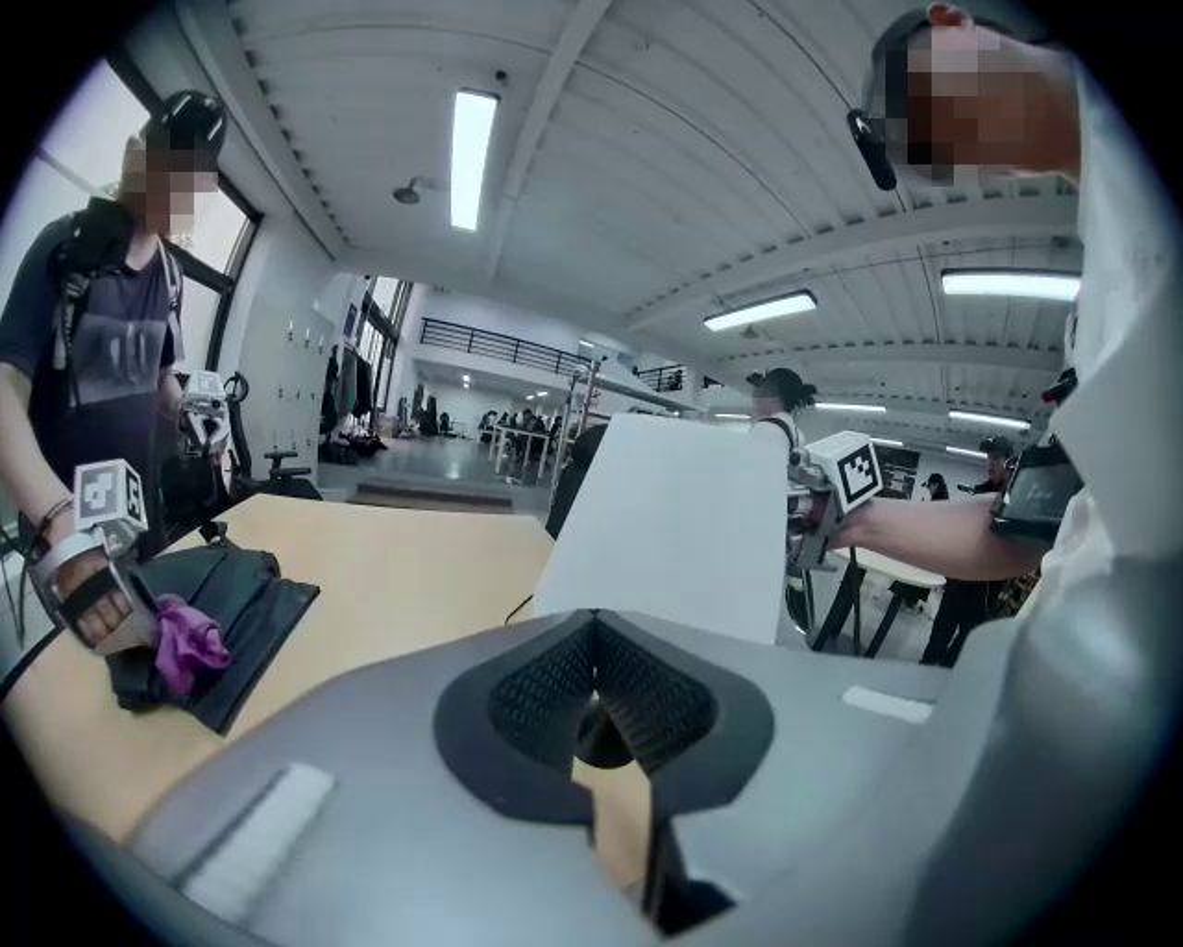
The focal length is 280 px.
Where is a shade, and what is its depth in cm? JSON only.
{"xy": [675, 520], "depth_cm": 17.8}
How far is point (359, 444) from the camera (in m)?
3.208
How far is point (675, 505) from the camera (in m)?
0.180
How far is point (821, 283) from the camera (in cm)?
177.6
